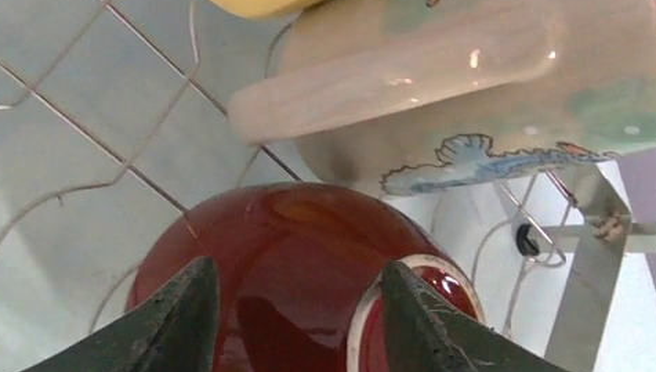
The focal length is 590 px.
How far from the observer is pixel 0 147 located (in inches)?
8.36

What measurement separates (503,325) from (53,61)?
30.9 cm

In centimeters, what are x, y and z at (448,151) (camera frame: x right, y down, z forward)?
(3.9, -1.1, 19.8)

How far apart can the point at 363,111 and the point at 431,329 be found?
0.08 m

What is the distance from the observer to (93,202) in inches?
9.14

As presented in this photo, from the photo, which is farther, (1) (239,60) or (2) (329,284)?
(1) (239,60)

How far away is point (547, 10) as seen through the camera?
156 millimetres

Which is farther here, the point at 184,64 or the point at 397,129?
the point at 184,64

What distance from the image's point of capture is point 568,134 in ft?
0.56

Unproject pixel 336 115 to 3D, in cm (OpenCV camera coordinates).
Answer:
(0.2, -2.0, 16.9)

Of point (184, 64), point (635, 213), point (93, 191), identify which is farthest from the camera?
point (635, 213)

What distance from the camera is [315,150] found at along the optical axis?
23.3cm

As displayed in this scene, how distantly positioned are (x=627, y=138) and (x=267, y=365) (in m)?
0.12

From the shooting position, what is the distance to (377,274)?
0.16 metres

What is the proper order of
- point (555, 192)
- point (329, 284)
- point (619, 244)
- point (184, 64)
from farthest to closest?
point (555, 192) → point (619, 244) → point (184, 64) → point (329, 284)

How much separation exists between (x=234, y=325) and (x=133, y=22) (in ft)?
0.51

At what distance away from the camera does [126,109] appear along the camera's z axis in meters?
0.24

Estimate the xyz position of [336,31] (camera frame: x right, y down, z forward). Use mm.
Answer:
(3, -53, 204)

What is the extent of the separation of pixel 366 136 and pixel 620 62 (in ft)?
0.28

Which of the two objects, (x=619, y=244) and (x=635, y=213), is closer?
(x=619, y=244)

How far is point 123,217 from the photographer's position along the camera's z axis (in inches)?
9.41

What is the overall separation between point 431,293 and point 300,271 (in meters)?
0.05

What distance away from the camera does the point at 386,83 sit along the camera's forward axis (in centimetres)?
16.4
